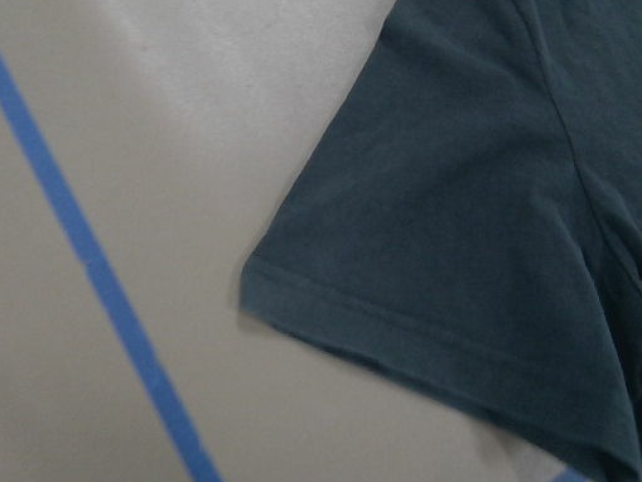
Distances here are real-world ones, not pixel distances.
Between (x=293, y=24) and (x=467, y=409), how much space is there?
0.670 feet

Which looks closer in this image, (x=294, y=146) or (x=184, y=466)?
(x=184, y=466)

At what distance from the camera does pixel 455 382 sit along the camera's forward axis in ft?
0.859

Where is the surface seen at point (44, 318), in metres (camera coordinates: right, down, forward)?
(-0.111, 0.031, 0.240)

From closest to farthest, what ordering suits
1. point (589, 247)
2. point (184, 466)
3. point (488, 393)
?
point (184, 466)
point (488, 393)
point (589, 247)

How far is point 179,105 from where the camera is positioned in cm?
27.4

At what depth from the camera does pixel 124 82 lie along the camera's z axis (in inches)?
10.74

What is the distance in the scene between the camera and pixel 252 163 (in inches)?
10.77

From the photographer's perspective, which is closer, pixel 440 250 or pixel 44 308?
pixel 44 308

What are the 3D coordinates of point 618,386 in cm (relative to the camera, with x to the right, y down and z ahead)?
(13.5, 6.6, 26.0)

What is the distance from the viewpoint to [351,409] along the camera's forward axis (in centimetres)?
25.1

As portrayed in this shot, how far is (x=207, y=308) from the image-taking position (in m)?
0.252

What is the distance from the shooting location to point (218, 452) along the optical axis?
23.7 cm

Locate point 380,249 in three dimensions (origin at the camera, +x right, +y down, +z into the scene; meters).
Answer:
(0.028, 0.004, 0.272)

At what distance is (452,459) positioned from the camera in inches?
9.96

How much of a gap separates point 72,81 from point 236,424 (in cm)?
16.8

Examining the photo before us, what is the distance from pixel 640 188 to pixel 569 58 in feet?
0.263

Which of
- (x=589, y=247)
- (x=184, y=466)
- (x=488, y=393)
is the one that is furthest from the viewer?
(x=589, y=247)

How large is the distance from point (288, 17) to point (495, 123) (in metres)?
0.117

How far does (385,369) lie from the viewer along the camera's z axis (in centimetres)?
25.9

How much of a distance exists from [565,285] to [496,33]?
0.457ft

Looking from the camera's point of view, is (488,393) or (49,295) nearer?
(49,295)

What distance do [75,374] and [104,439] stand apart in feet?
0.093
